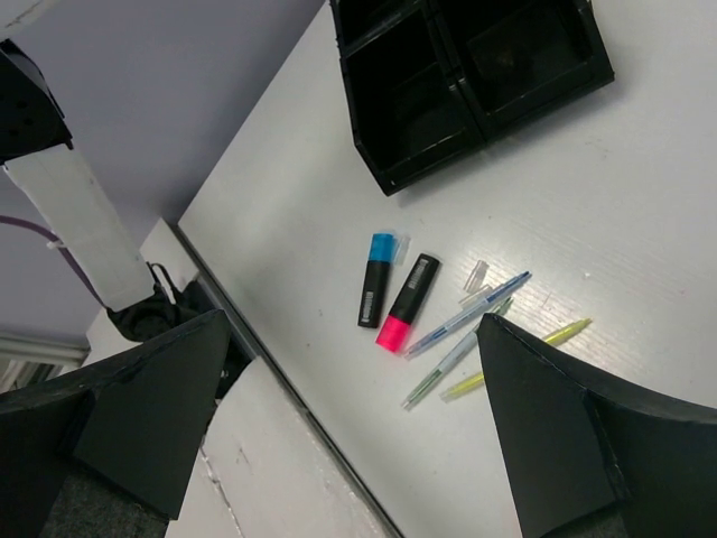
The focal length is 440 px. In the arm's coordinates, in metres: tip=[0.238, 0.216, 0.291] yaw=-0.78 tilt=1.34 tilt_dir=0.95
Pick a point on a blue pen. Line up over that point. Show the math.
Blue pen: at (511, 286)
Where the gripper would land: (548, 403)
Offset right in the image ≈ -0.015 m
Offset up in the image ≈ 0.103 m
Image right, in the arm's axes = (cos(yaw), sin(yaw)) = (cos(-0.78), sin(-0.78)) = (0.711, -0.703)
Image up, in the arm's axes = (-sin(yaw), cos(yaw)) = (0.703, 0.711)
Move = offset right · image right + offset up · image up = -0.015 · (0.711, -0.703) + 0.103 · (0.703, 0.711) = (0.062, 0.084) m
Goal = tip + move = (0.238, 0.216) + (0.062, 0.084) = (0.300, 0.300) m
Length of the move = √(0.062² + 0.084²) = 0.104 m
Lined up already (within 0.02 m)? 0.104 ≥ 0.02, so no
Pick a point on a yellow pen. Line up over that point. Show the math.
Yellow pen: at (459, 391)
Where the gripper would land: (548, 403)
Offset right in the image ≈ -0.075 m
Offset up in the image ≈ 0.016 m
Image right, in the arm's axes = (cos(yaw), sin(yaw)) = (cos(-0.78), sin(-0.78)) = (0.711, -0.703)
Image up, in the arm's axes = (-sin(yaw), cos(yaw)) = (0.703, 0.711)
Move = offset right · image right + offset up · image up = -0.075 · (0.711, -0.703) + 0.016 · (0.703, 0.711) = (-0.042, 0.064) m
Goal = tip + move = (0.238, 0.216) + (-0.042, 0.064) = (0.196, 0.280) m
Length of the move = √((-0.042)² + 0.064²) = 0.077 m
Lined up already (within 0.02 m)? 0.077 ≥ 0.02, so no
